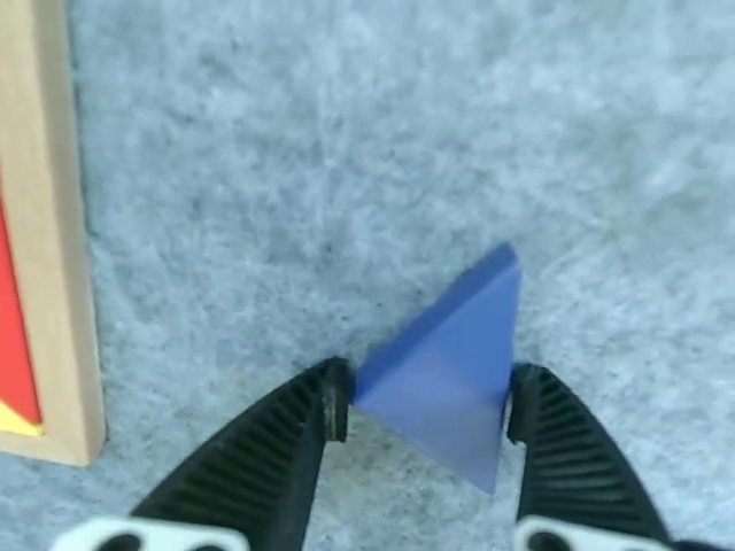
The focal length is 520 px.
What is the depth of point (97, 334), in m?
0.118
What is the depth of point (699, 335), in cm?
11.0
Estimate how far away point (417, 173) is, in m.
0.095
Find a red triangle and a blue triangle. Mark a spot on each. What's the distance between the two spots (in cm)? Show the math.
Red triangle: at (16, 367), depth ≈ 11.3 cm
Blue triangle: at (434, 385), depth ≈ 11.2 cm
Offset in the image plane ≈ 9.1 cm
Depth offset = 11.3 − 11.2 = 0.1 cm
Distance = √(offset in the image plane² + depth offset²) = √(9.1² + 0.1²) = 9.1 cm
